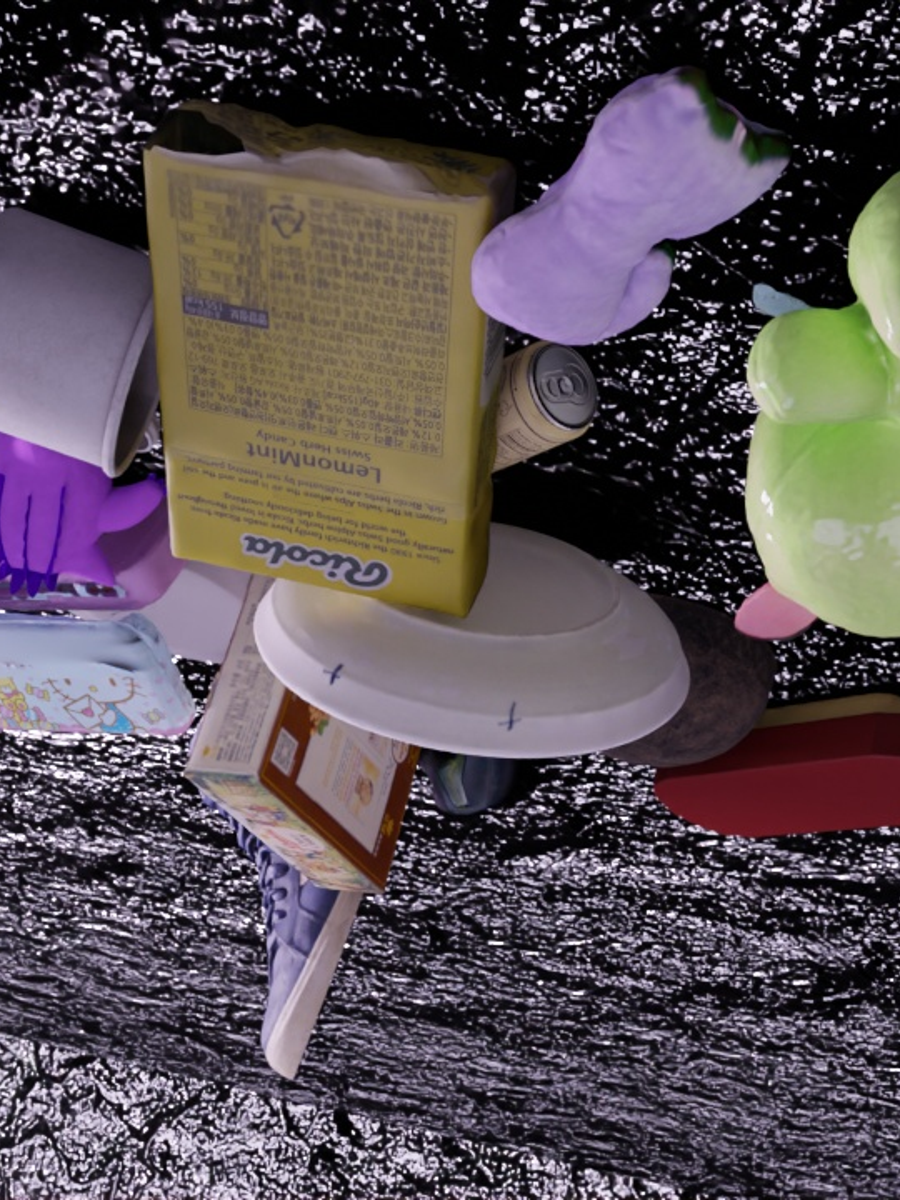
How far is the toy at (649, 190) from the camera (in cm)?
46.7
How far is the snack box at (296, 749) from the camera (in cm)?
74.2
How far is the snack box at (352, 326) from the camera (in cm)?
54.1
